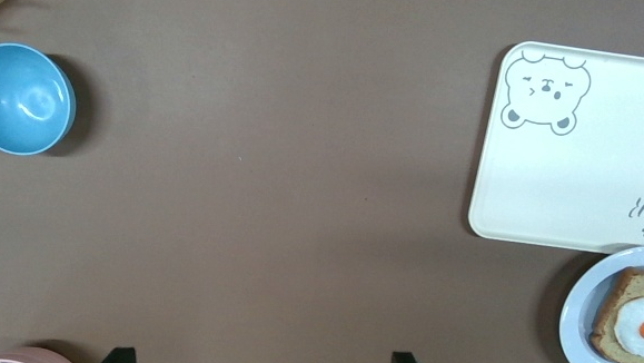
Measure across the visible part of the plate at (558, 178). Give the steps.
True size ≈ 26.8 cm
Opposite edges: (554, 245), (579, 49)
Apparent size = sqrt((579 - 554)^2 + (245 - 49)^2) = 198 px
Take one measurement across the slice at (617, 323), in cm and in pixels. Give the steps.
True size ≈ 12.0 cm
Opposite edges: (617, 281), (617, 362)
Apparent size = 362 - 281 = 81 px
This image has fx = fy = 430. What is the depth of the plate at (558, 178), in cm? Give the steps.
Distance from the camera = focal length * true size / apparent size = 430 * 26.8 / 198 = 58.2 cm
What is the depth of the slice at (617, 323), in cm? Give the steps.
Distance from the camera = focal length * true size / apparent size = 430 * 12.0 / 81 = 63.7 cm
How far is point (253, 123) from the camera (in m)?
0.586
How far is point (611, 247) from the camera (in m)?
0.616
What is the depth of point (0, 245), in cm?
62.3
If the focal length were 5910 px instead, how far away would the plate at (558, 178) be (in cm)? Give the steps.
Distance from the camera = focal length * true size / apparent size = 5910 * 26.8 / 198 = 799.9 cm
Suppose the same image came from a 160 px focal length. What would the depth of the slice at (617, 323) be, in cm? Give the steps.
Distance from the camera = focal length * true size / apparent size = 160 * 12.0 / 81 = 23.7 cm
